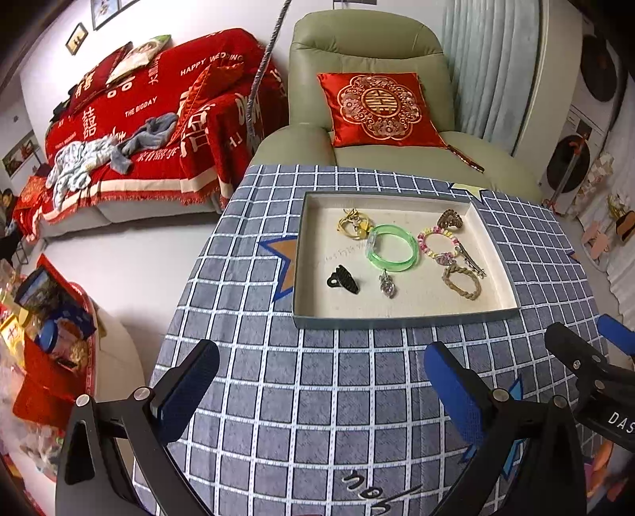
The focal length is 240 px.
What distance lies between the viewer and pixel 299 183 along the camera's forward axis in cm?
44.5

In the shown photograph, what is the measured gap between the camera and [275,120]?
1.126 m

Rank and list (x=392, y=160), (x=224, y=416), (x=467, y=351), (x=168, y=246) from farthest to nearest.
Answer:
(x=168, y=246), (x=392, y=160), (x=467, y=351), (x=224, y=416)

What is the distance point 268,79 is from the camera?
1000mm

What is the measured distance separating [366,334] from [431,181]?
1.180 feet

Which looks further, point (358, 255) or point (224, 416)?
point (358, 255)

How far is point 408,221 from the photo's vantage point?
369 mm

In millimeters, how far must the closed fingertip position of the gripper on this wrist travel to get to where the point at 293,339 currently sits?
147

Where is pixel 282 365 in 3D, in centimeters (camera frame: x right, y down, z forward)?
(-4.1, 10.2, 25.1)

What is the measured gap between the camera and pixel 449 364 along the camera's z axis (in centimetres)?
8.5

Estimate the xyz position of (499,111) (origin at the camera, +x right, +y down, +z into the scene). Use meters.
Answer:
(0.760, -0.678, 0.661)

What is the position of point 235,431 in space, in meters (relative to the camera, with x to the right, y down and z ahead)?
(-0.090, 0.168, 0.206)

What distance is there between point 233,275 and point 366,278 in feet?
0.586

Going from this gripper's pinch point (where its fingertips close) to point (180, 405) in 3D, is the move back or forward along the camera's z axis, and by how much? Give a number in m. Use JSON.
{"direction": "back", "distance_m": 0.063}

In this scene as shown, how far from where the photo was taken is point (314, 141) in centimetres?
70.4

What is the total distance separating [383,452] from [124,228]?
5.645 feet

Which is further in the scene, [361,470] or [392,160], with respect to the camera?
[392,160]

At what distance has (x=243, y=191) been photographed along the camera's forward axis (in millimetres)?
428

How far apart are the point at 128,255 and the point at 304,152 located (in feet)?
3.728

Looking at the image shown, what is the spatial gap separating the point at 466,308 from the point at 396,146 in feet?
2.151

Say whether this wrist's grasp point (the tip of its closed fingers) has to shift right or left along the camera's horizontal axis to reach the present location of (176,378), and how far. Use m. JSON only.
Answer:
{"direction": "left", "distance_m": 0.052}

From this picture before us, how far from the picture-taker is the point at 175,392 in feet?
0.219

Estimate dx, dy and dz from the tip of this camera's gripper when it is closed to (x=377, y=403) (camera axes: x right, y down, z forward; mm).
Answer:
(59, 102, 92)

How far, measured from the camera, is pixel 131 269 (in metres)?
1.006

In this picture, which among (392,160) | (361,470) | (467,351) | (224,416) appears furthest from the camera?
(392,160)

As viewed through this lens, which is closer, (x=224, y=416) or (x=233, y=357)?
(x=224, y=416)

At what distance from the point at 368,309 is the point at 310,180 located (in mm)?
288
